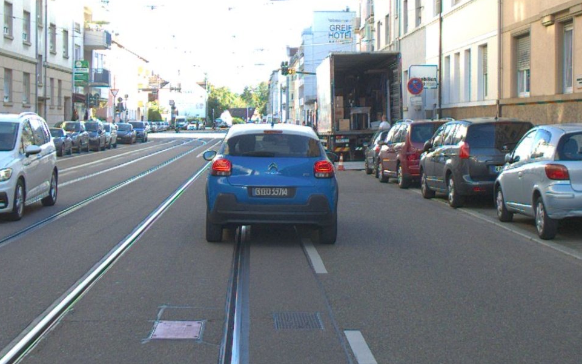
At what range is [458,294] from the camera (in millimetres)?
8859

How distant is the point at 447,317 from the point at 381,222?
7445 mm

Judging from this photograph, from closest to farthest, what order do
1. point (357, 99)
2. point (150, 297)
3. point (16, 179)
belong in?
1. point (150, 297)
2. point (16, 179)
3. point (357, 99)

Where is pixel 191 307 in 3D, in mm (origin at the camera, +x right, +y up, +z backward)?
(-819, -983, -8093)

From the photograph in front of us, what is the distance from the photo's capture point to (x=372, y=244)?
12.3 meters

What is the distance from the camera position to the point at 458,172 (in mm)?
18474

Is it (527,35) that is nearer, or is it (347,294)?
(347,294)

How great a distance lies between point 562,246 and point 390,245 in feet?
7.21

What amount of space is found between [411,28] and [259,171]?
36001 mm

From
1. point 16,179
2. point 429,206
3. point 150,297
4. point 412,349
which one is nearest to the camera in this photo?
point 412,349

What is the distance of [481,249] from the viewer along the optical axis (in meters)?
12.1

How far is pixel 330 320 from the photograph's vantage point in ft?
24.7

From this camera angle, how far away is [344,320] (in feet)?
24.9

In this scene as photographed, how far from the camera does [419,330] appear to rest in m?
7.35

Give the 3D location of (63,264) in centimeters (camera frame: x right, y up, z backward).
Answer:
(-243, -84, -1050)

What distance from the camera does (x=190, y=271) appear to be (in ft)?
32.7

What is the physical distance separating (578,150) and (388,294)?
18.0ft

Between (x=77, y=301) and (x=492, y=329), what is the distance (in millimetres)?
3498

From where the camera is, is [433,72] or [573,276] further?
[433,72]

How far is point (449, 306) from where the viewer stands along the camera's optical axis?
8.33 meters

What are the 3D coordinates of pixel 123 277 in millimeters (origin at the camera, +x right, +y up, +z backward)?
(-1641, -886, -9644)

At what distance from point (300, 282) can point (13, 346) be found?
3451 millimetres

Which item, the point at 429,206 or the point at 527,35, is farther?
the point at 527,35
